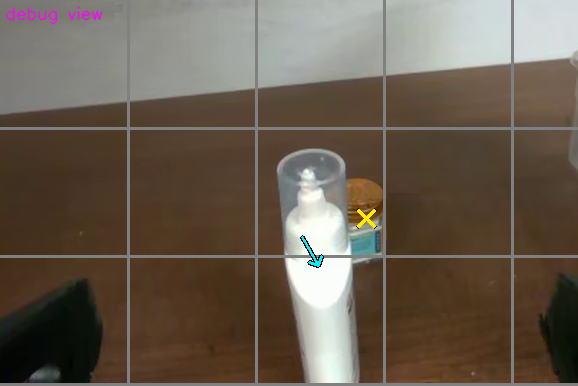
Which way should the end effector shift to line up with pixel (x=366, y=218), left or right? right
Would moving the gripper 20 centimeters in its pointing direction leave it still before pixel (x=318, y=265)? No.
